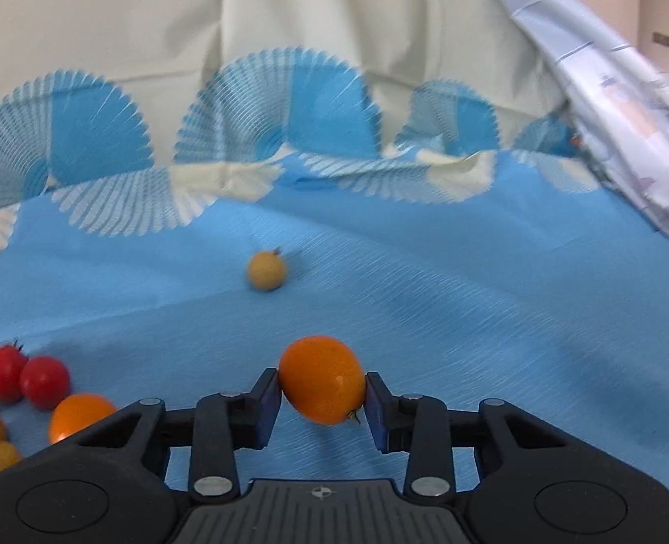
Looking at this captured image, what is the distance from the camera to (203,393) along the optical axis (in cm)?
17.1

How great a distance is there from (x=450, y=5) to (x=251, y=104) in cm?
38.4

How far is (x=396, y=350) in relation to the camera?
0.205m

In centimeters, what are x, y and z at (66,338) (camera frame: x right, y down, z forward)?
(-17.2, 4.0, 19.0)

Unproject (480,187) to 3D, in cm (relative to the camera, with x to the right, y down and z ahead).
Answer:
(18.6, -10.9, 43.9)

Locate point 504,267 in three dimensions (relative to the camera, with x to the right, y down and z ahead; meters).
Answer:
(0.145, -0.006, 0.293)

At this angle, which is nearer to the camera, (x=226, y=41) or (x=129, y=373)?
(x=129, y=373)

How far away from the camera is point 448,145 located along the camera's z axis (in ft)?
1.732

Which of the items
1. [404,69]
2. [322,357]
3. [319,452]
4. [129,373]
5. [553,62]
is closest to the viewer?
[322,357]

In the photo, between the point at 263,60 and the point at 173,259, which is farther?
the point at 263,60

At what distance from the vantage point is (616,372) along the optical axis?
161mm

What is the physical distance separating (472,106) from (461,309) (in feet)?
1.592

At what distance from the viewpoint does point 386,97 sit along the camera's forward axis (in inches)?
17.70

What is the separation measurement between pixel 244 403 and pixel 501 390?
0.146 m

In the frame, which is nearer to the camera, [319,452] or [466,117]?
[319,452]

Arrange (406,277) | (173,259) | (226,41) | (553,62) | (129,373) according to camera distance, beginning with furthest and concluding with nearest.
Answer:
(553,62) → (226,41) → (173,259) → (406,277) → (129,373)

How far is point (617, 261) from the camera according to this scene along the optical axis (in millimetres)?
323

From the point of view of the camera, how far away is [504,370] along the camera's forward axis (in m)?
0.188

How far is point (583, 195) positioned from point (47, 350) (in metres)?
0.659

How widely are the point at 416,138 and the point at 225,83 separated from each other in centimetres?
26.9

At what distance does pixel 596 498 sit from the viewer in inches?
1.69

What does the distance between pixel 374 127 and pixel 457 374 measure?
1.181ft

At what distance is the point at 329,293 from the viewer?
24.4cm
